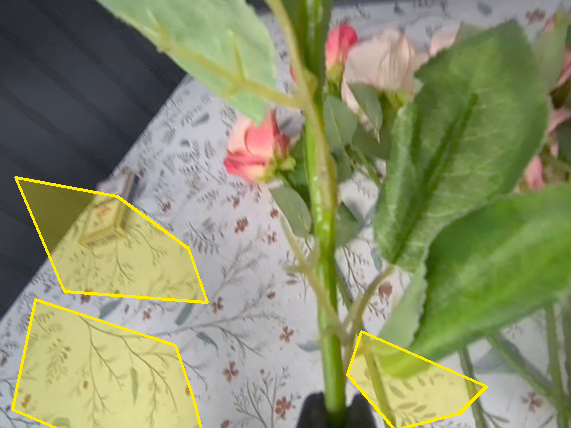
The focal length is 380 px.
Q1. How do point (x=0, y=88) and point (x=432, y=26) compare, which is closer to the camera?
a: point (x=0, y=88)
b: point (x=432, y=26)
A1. b

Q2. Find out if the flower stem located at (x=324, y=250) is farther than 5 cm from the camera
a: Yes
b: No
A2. a

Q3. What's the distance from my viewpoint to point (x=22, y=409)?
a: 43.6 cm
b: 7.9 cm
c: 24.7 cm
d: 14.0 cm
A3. a

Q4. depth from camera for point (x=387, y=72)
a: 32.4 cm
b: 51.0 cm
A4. a

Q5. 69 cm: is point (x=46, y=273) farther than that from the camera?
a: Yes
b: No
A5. b

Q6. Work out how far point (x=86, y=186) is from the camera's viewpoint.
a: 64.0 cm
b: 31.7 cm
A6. a

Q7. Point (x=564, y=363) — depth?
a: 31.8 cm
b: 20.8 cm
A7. b

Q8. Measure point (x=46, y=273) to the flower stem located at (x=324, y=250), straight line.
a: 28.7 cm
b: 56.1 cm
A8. b

